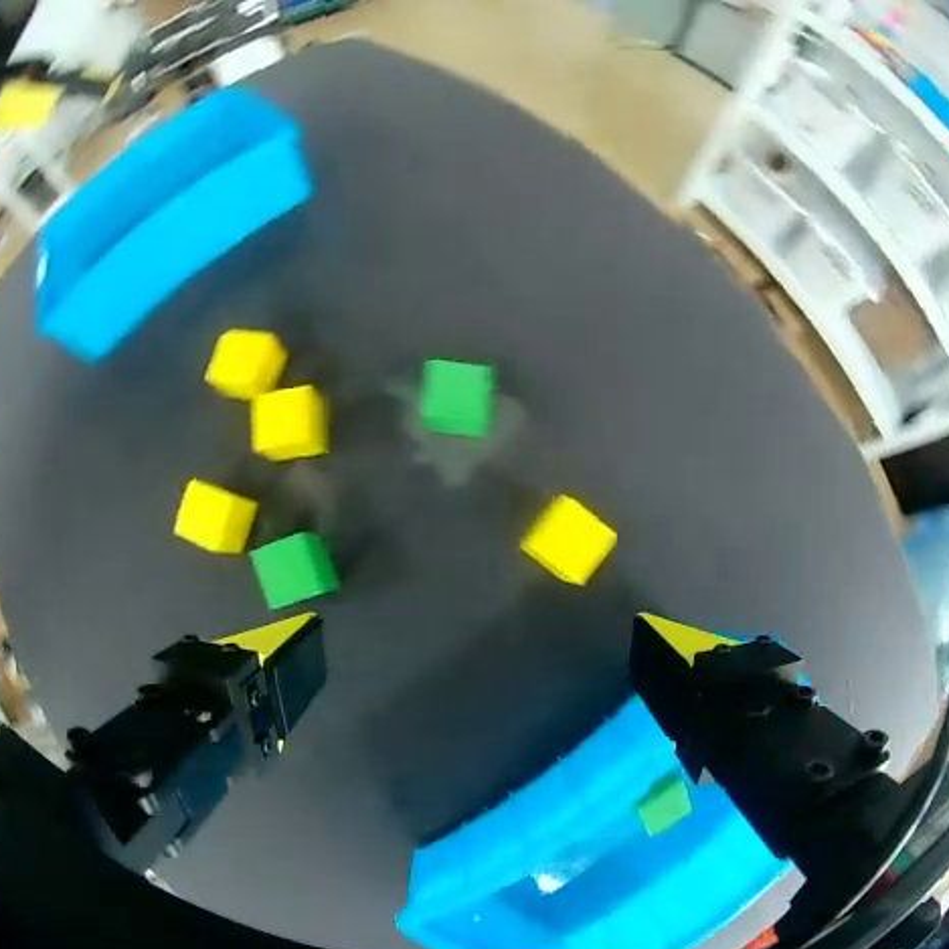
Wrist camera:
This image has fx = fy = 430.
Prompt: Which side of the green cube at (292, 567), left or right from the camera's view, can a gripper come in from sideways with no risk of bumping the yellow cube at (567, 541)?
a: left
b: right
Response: a

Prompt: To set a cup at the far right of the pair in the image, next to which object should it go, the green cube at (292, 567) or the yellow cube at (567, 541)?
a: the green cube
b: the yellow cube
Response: b

